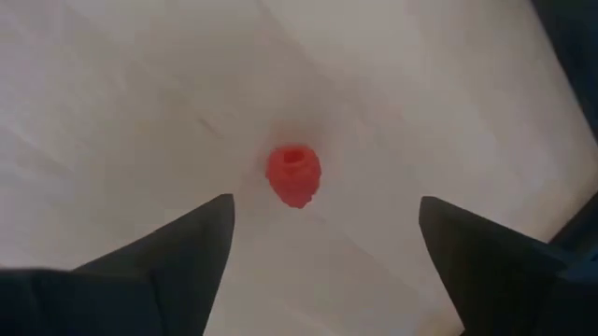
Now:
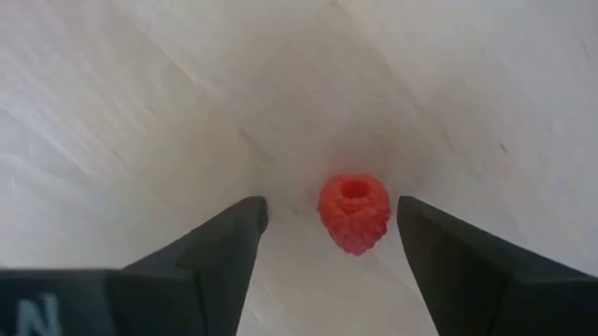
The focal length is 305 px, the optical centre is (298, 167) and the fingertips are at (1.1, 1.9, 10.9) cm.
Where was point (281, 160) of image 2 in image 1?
[235, 142]
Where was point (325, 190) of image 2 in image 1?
[271, 160]
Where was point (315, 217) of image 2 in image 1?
[265, 183]
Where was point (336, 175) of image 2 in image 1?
[278, 148]
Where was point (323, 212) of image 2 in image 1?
[271, 177]
